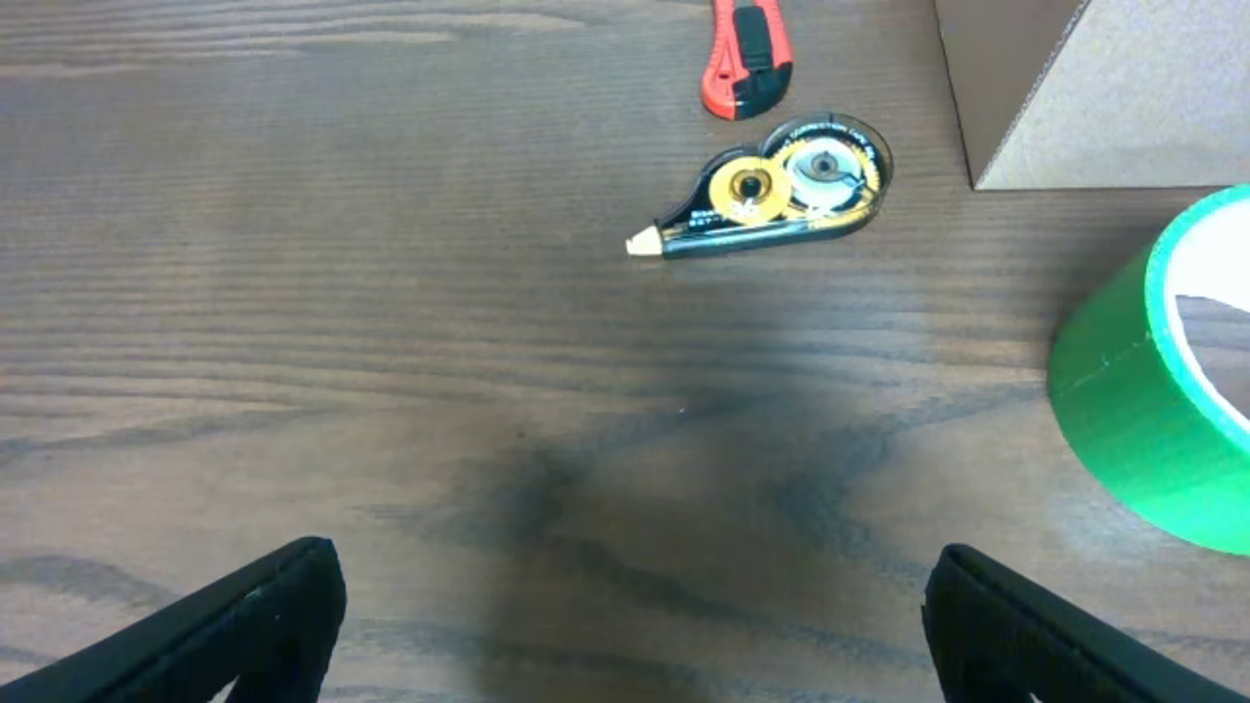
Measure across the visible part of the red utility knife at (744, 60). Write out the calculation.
Real span: about 3.5 cm
Opposite edges: (709, 60), (791, 60)
Span in the image = 791 - 709 = 82 px
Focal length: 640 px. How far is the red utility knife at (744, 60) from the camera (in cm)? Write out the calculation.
Depth = focal length * real span / span in the image = 640 * 3.5 / 82 = 27.3 cm
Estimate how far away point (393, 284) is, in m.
0.27
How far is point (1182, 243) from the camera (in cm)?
16.6
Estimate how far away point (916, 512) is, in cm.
19.8
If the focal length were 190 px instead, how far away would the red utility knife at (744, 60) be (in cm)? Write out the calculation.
Depth = focal length * real span / span in the image = 190 * 3.5 / 82 = 8.1 cm
